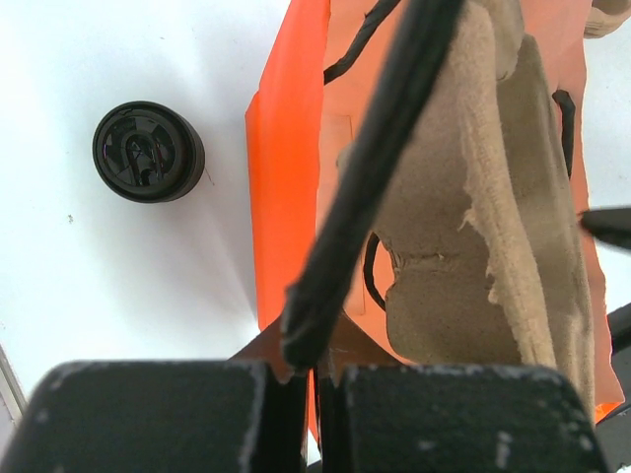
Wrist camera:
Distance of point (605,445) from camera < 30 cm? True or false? false
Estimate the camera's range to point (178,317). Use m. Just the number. 0.383
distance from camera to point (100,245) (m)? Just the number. 0.375
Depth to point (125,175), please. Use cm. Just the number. 33.4
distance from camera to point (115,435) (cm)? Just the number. 3.1
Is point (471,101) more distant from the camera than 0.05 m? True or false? true
